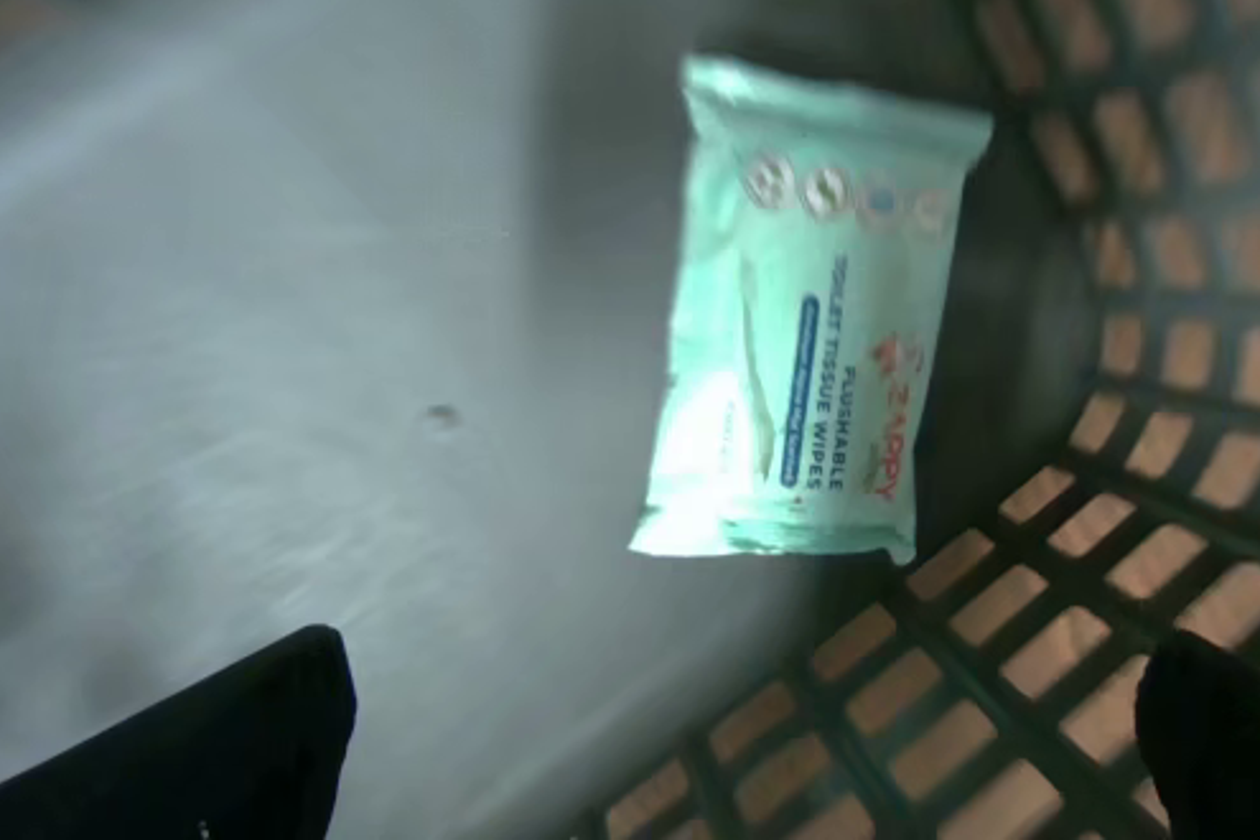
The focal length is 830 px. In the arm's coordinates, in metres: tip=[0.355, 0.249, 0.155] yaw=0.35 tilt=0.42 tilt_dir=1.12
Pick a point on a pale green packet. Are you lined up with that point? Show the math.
Pale green packet: pixel (831, 164)
Spot straight below the gripper: (584, 430)
Error right in the picture ≈ 0.060 m
Error up in the picture ≈ 0.069 m
Picture right, in the arm's axes = (cos(yaw), sin(yaw)) = (cos(0.35), sin(0.35)) = (0.939, 0.343)
Picture up, in the arm's axes = (-sin(yaw), cos(yaw)) = (-0.343, 0.939)
Move = error right * picture right + error up * picture up = 0.060 * (0.939, 0.343) + 0.069 * (-0.343, 0.939) = (0.033, 0.085) m
New position = tip + move = (0.355, 0.249) + (0.033, 0.085) = (0.388, 0.334) m
Length of the move = sqrt(0.033^2 + 0.085^2) = 0.091 m
Lined up (within 0.02 m)? 0.091 >= 0.02, so no
